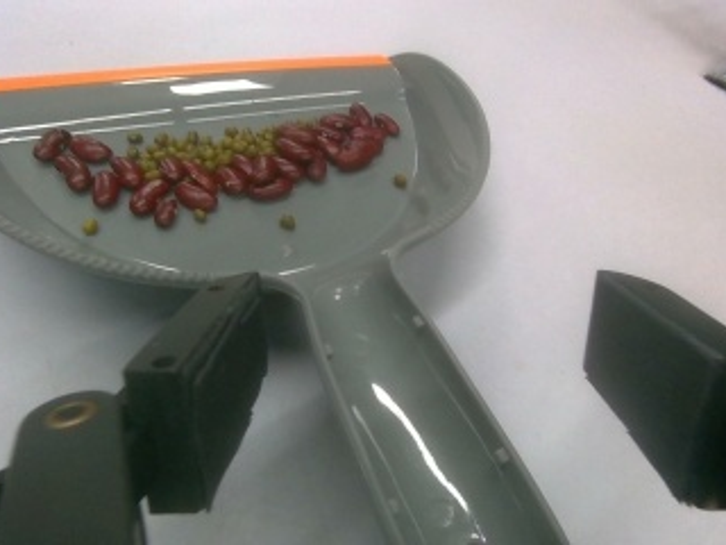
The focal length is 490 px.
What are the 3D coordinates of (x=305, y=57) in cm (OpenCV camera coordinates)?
(-2.7, -10.2, 23.3)

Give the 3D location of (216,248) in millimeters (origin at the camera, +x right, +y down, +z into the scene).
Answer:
(-48, -8, 161)

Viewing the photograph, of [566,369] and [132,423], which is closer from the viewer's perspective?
[132,423]

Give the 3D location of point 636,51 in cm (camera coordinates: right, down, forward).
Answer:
(18.1, -14.7, 31.7)

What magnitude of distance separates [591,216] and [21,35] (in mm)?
262

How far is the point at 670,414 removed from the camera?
0.236 feet

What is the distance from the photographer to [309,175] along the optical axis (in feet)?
0.607

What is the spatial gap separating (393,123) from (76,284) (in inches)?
5.25

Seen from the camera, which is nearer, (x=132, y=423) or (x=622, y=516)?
(x=132, y=423)

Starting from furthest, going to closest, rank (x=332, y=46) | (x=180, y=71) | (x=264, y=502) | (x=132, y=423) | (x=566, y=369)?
(x=332, y=46) → (x=180, y=71) → (x=566, y=369) → (x=264, y=502) → (x=132, y=423)

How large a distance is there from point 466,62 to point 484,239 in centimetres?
13.5

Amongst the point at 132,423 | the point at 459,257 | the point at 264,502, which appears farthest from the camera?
the point at 459,257

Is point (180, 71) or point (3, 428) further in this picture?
point (180, 71)

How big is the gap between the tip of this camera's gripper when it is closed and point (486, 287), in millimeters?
65

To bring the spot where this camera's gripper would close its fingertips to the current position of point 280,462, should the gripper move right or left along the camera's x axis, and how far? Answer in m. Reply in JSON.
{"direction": "left", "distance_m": 0.035}

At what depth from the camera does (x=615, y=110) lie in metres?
0.263

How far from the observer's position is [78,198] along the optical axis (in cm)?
16.4

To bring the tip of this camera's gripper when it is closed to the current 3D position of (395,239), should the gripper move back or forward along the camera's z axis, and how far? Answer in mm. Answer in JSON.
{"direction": "forward", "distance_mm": 59}

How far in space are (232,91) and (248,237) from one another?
76 mm

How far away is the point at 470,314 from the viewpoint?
0.162 metres

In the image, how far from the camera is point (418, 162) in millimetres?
203

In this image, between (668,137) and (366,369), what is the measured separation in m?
0.227

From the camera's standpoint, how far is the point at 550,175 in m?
0.217

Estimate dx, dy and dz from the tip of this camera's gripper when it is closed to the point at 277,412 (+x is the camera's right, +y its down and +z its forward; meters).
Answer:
(-0.037, 0.031, 0.020)

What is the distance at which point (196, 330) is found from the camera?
0.072m

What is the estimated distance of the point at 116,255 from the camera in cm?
15.4

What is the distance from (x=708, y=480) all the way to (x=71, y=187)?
18.5cm
